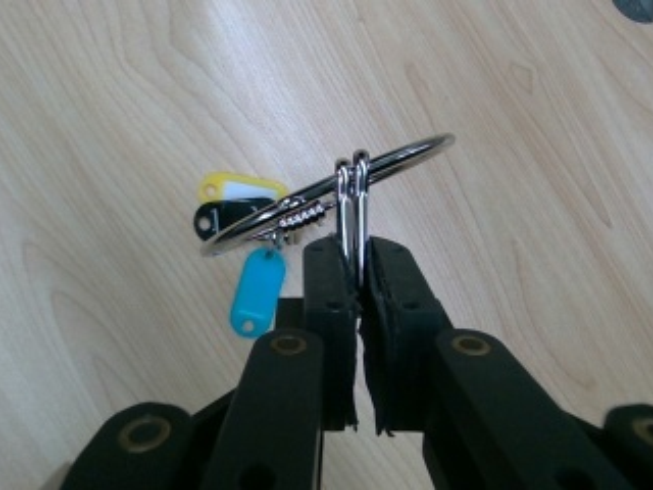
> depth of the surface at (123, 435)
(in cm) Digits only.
6
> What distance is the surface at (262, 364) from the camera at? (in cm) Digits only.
7
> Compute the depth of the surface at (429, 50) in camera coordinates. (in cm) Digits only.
25
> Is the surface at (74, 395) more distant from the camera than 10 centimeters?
yes
